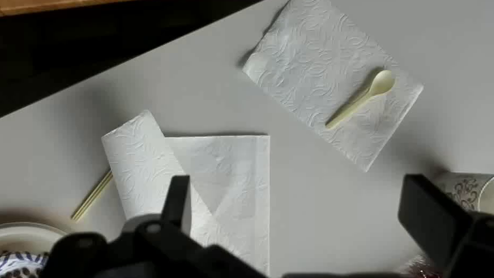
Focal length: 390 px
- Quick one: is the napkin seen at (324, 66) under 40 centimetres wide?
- Yes.
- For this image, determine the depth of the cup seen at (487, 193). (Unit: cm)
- 63.4 centimetres.
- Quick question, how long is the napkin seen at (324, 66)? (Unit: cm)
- 27.7 centimetres.
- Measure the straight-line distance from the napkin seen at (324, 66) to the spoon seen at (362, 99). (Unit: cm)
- 8.6 centimetres.
